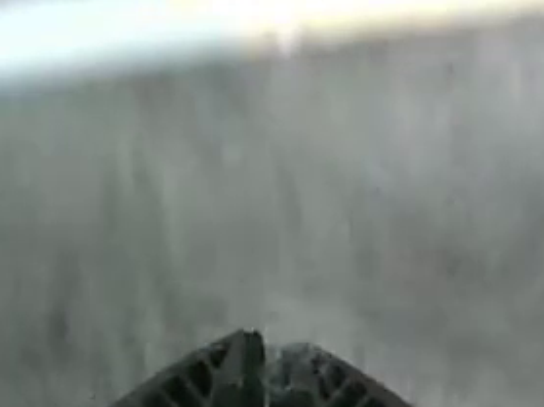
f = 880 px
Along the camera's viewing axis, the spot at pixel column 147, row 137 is 14.5 centimeters out.
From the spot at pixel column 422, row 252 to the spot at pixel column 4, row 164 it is 6.9 centimeters.
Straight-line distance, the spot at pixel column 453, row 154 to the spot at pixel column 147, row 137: 5.0 centimeters.
